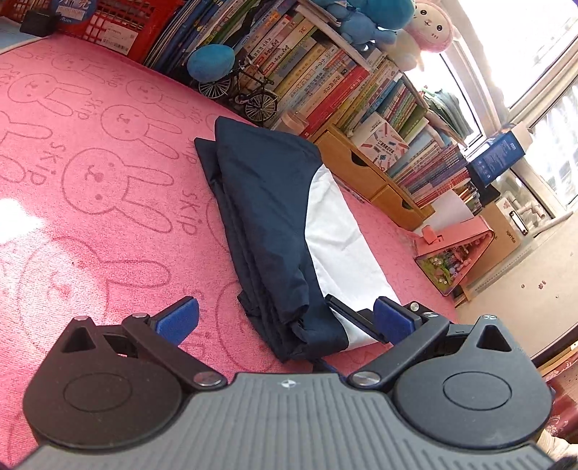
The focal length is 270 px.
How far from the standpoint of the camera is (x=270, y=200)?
24.0cm

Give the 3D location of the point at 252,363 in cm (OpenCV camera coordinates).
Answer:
(-2.5, 9.3, 17.7)

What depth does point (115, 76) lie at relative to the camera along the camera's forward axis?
0.266m

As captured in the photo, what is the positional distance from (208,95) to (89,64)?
22.1cm

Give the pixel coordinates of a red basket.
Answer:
[119,18]

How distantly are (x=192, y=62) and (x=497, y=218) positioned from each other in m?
0.952

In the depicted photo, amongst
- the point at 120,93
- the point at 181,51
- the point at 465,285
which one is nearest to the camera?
the point at 120,93

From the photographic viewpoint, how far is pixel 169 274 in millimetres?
176

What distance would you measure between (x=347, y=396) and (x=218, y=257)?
184mm

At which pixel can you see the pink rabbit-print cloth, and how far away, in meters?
(90, 173), 0.169 meters

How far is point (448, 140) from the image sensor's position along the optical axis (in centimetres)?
62.6

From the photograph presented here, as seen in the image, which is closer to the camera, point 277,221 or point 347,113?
point 277,221

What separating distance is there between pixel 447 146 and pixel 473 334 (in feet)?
2.415

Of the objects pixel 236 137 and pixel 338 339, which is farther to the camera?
pixel 236 137

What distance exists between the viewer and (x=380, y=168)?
0.622m

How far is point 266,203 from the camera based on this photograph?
23.4cm

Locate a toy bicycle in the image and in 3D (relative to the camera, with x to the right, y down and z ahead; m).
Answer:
[249,90], at (-0.071, -0.268, 0.452)

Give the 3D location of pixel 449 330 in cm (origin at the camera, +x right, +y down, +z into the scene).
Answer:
(5.9, 3.5, 8.1)

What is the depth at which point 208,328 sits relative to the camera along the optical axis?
17.2 centimetres

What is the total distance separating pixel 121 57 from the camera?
0.957 ft
